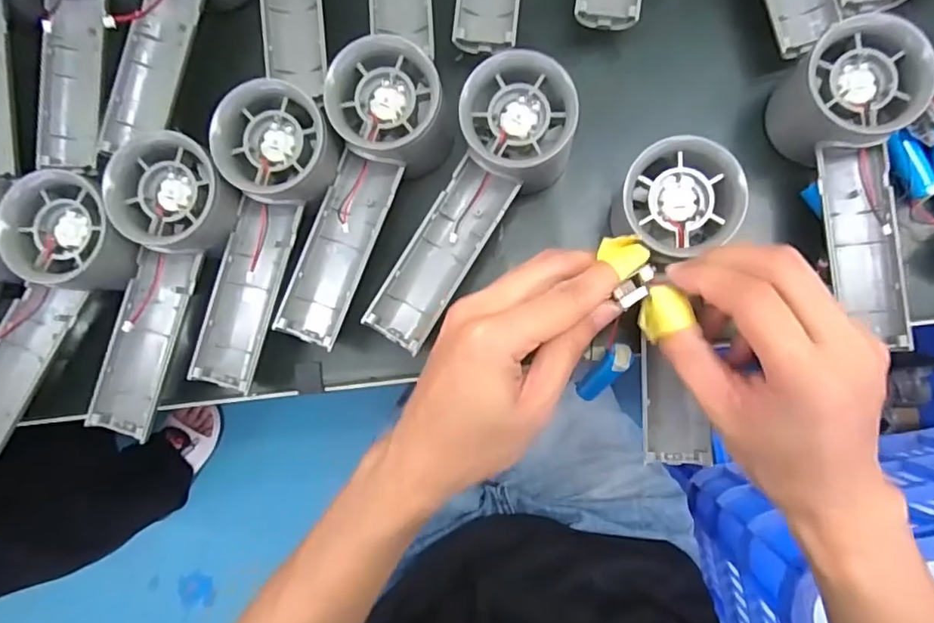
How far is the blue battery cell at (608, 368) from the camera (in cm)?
30.7
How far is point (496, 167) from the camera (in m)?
0.274
